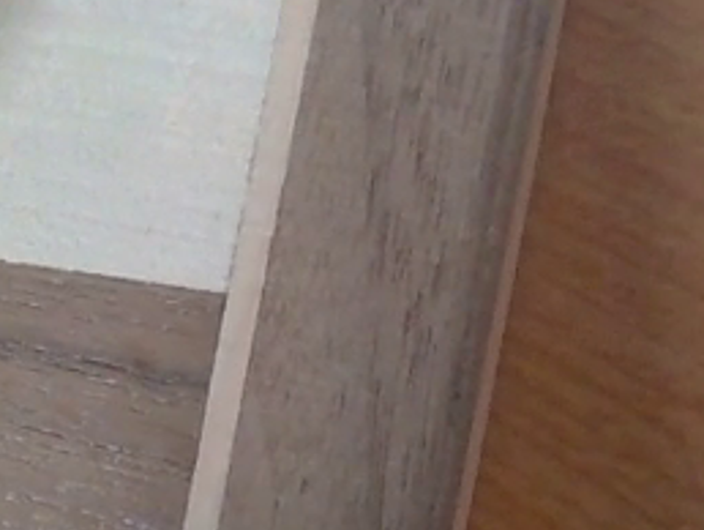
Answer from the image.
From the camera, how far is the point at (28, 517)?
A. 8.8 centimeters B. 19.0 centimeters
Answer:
A.
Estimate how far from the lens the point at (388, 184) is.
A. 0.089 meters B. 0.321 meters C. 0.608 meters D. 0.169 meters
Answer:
A.
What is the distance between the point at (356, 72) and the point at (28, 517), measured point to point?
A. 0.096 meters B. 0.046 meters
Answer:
B.
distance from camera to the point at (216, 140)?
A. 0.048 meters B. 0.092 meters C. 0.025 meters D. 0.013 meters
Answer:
B.
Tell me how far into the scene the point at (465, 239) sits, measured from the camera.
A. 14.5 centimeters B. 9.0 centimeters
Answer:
B.
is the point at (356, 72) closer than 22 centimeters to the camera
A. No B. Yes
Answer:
B.
